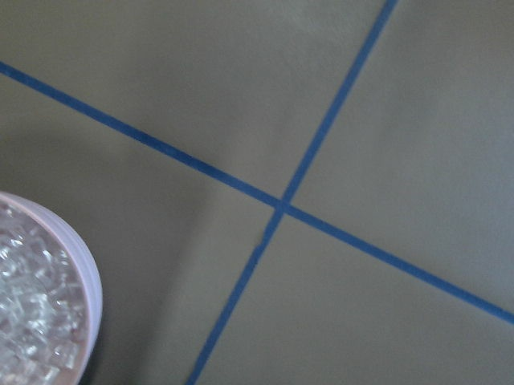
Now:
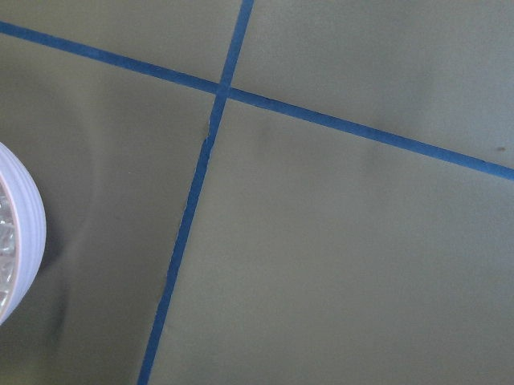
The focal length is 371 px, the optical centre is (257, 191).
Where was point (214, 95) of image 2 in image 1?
[272, 208]
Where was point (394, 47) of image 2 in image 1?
[443, 197]
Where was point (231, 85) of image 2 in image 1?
[290, 203]
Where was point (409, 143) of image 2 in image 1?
[440, 284]
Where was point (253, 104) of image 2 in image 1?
[306, 223]
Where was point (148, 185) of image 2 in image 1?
[195, 278]
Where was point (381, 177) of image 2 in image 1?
[409, 309]
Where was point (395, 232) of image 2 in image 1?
[411, 360]
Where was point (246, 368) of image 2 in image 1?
out of view
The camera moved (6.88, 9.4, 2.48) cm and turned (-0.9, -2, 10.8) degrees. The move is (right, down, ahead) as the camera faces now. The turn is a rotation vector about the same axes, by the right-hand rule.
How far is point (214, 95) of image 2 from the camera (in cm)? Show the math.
In image 1: (272, 208)
Lens distortion: small
With the camera's turn undone = (272, 208) rotated by (0.9, 2, -10.8) degrees = (287, 198)
Disparity in y = 198 − 95 = 103 px
Pixels from centre = 198 − 191 = 7 px
Depth = (focal length × move down − pixels from centre × move ahead) ÷ disparity = (371 × 9.4 − 7 × 2.48) ÷ 103 = (3487.4 − 17.36) ÷ 103 = 3470.04 ÷ 103 = 33.7 cm
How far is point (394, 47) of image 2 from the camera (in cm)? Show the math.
In image 1: (443, 197)
Lens distortion: small
With the camera's turn undone = (443, 197) rotated by (0.9, 2, -10.8) degrees = (457, 154)
Disparity in y = 154 − 47 = 107 px
Pixels from centre = 154 − 191 = -37 px
Depth = (focal length × move down − pixels from centre × move ahead) ÷ disparity = (371 × 9.4 − (-37) × 2.48) ÷ 107 = (3487.4 − (-91.76)) ÷ 107 = 3579.16 ÷ 107 = 33.5 cm
